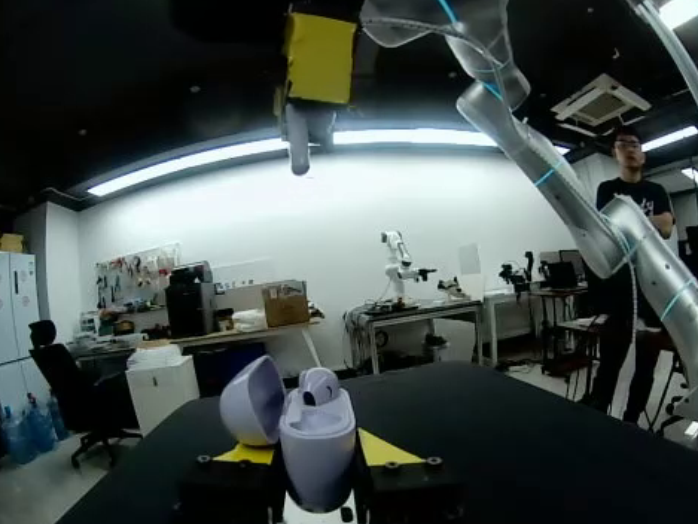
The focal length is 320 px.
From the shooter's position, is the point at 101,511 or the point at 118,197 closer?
the point at 101,511

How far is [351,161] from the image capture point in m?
3.333

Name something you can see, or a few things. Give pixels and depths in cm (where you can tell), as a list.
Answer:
- case (311, 439): 7.3 cm
- earbud (298, 146)

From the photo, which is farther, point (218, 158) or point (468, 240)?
point (468, 240)

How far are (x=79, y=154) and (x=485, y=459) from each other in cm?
425.4

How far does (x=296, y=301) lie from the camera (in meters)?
2.481

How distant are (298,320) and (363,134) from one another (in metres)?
1.860

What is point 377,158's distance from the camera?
3.370m

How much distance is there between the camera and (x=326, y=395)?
9.9cm

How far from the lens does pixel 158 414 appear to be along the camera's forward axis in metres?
1.714

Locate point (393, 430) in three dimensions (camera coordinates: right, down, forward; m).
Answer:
(0.067, 0.235, 0.394)

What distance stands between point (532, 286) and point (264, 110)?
3.224 metres

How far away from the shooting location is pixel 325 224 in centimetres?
317.5

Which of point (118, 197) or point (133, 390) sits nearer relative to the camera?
point (133, 390)

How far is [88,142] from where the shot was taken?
8.287 feet

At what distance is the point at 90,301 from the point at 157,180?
164.4cm

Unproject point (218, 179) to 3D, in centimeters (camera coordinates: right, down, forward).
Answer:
(-139.8, -94.9, 315.7)

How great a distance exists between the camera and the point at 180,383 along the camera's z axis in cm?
180.8
